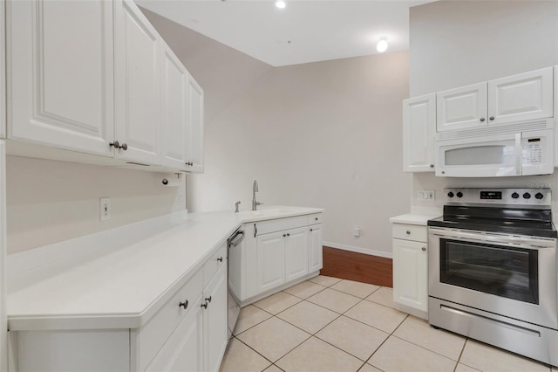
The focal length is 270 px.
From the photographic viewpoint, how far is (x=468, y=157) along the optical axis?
2.28 m

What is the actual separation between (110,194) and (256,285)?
163cm

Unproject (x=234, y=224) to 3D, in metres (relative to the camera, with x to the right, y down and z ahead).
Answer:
(-0.37, 0.32, 2.17)

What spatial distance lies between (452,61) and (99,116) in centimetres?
305

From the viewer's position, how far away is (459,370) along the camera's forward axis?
1.72 meters

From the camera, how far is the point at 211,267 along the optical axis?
4.76 ft

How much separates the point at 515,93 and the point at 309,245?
7.77 ft

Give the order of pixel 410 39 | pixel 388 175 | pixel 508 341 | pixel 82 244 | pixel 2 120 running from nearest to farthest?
pixel 2 120, pixel 82 244, pixel 508 341, pixel 410 39, pixel 388 175

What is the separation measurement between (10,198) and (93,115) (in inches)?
16.6

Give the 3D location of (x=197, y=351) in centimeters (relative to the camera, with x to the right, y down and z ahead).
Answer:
(-38, 77, 123)

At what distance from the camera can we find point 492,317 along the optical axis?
194 centimetres

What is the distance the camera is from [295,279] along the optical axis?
3.04m

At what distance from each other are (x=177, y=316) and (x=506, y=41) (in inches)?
131

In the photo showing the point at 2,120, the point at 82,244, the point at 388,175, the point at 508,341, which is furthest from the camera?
the point at 388,175

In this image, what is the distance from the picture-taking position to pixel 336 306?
2.63 metres

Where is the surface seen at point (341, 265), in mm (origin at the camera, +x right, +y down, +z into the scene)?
(897, 1148, 3828)

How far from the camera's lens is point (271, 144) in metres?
5.51

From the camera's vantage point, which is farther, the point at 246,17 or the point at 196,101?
the point at 246,17

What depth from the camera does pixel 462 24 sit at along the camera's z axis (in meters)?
2.60

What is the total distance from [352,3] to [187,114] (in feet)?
6.93

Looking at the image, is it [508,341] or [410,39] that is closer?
[508,341]

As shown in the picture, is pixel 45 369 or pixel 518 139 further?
pixel 518 139

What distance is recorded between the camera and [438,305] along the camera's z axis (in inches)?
86.3
